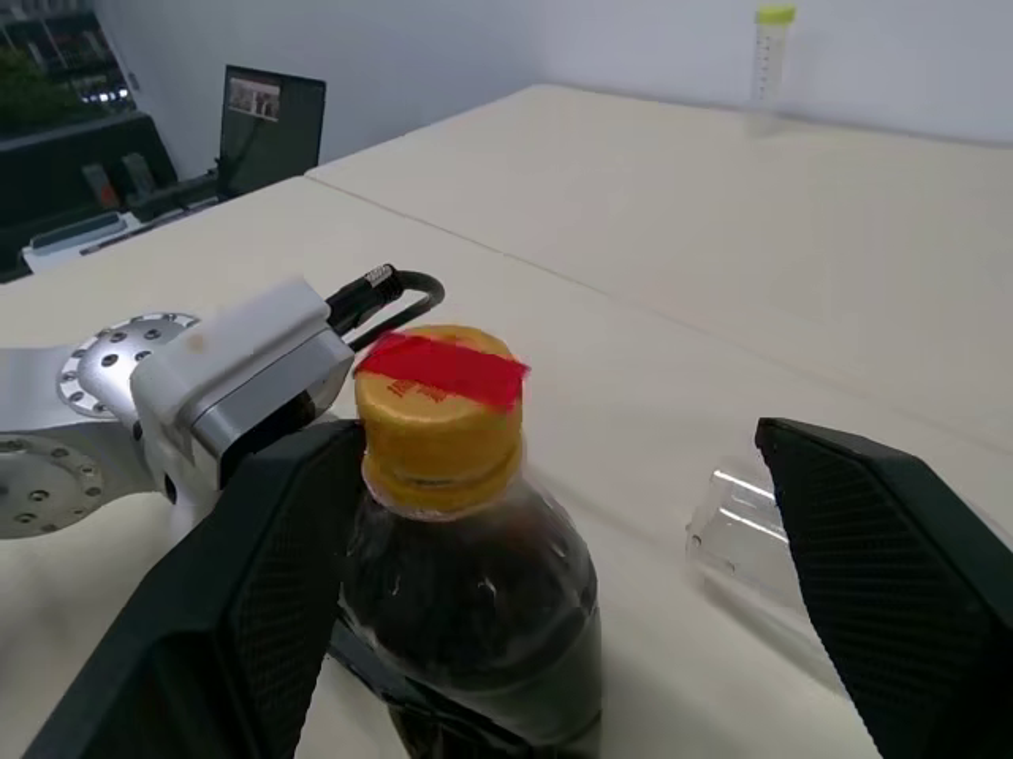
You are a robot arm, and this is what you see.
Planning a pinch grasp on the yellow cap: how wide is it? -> 1.0 inches.
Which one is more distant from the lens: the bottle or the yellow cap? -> The bottle.
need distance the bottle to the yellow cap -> 1.5 inches.
